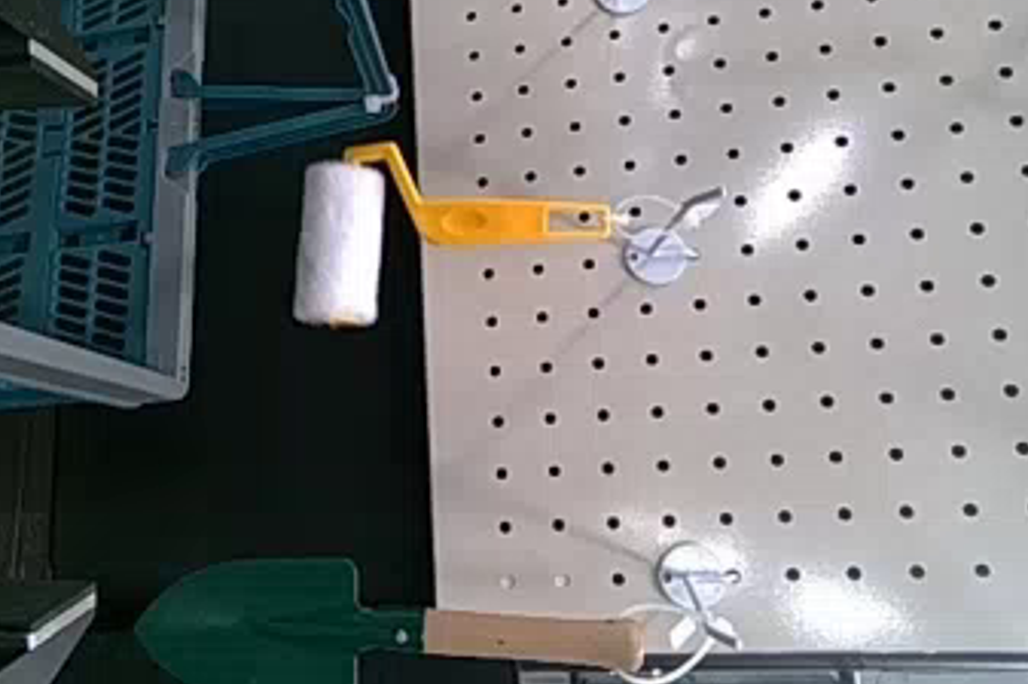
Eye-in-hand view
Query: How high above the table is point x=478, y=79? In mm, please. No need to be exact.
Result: 20
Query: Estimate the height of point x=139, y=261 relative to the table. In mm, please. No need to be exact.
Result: 102
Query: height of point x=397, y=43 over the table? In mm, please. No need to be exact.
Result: 0
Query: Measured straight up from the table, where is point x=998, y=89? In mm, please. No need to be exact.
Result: 23
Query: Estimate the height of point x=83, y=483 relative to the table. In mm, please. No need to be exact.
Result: 0
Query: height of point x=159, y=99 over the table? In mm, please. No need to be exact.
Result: 100
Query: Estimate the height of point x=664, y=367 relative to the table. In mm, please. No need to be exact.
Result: 21
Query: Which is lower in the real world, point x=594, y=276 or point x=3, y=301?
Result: point x=594, y=276
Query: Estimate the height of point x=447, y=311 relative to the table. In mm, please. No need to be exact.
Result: 20
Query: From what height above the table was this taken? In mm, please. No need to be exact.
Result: 388
